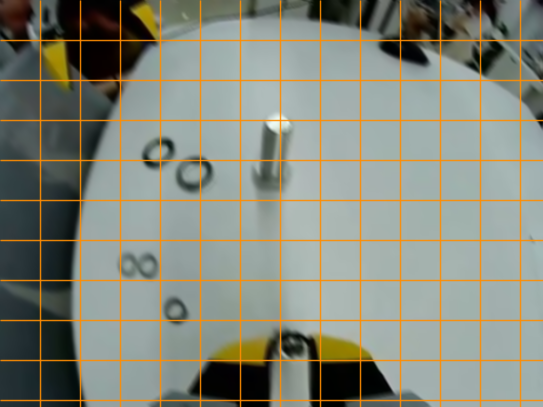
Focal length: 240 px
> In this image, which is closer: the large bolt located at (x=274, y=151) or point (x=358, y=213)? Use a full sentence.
Of the large bolt located at (x=274, y=151) and point (x=358, y=213), the shallower in depth is the large bolt located at (x=274, y=151).
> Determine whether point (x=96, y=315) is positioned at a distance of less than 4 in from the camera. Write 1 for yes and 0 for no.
0
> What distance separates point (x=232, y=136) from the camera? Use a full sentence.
The distance from the camera to point (x=232, y=136) is 9 in.
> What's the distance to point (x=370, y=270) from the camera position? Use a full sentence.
Along the camera's viewing axis, point (x=370, y=270) is 7 in out.
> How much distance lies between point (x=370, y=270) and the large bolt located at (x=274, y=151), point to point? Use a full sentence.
The large bolt located at (x=274, y=151) lies at a distance from point (x=370, y=270) of about 5 in.
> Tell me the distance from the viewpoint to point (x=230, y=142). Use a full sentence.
The depth of point (x=230, y=142) is 9 in.
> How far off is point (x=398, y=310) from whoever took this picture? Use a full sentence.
Along the camera's viewing axis, point (x=398, y=310) is 7 in out.
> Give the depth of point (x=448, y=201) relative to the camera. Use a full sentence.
The camera sees point (x=448, y=201) at a depth of 9 in.
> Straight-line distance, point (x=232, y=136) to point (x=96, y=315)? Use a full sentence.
Measured in 3D, the distance from point (x=232, y=136) to point (x=96, y=315) is 8 in.
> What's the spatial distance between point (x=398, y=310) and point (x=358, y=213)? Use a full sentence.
The vector from point (x=398, y=310) to point (x=358, y=213) has a length of 4 in.
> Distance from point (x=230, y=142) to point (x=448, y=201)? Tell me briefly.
Straight-line distance, point (x=448, y=201) to point (x=230, y=142): 9 in.
